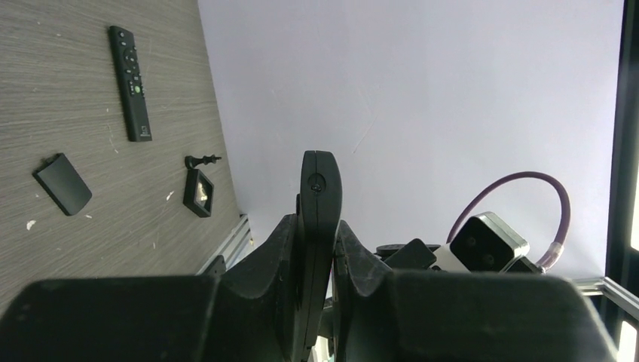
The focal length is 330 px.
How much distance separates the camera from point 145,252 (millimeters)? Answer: ~449 millimeters.
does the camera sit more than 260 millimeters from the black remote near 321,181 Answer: No.
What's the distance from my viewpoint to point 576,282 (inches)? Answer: ~34.2 inches.
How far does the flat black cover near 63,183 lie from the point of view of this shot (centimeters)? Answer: ~32.8 centimeters.
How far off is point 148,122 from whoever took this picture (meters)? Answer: ~0.471 meters.
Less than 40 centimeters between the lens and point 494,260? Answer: Yes.
